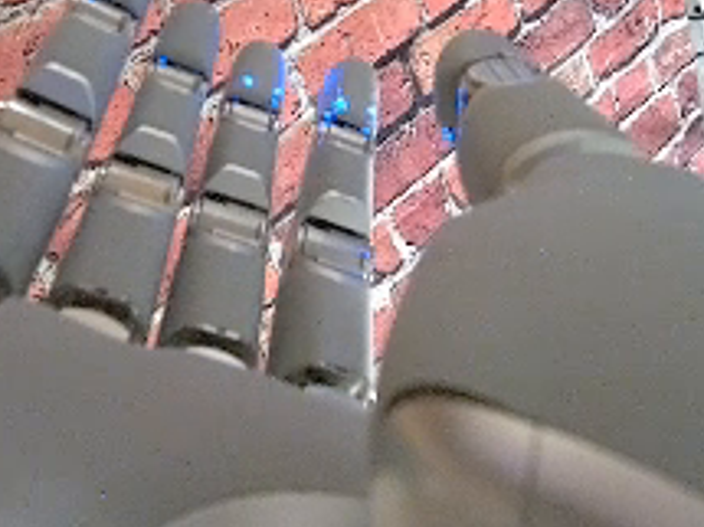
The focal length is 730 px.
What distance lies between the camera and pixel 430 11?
2.752ft

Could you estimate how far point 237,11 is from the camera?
0.68 metres

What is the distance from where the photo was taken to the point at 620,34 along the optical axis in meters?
1.08

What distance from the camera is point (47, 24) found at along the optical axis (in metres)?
0.57

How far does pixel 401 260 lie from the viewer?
0.85 meters

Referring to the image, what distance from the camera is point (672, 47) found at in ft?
3.86

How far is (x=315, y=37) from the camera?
742 mm
